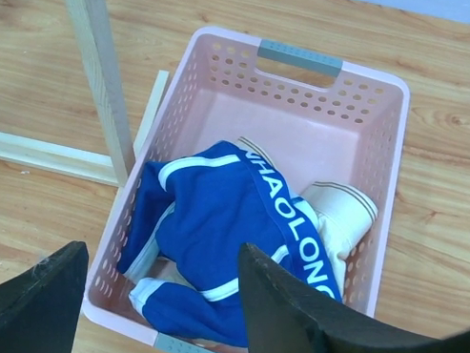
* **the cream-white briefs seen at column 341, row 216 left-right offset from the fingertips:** 0.137 m to the right.
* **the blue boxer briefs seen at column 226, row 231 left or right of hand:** Right.
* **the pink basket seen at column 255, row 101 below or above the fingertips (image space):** Above.
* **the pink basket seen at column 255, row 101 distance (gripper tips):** 0.346 m.
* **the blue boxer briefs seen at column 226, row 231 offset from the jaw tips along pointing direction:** 0.104 m.
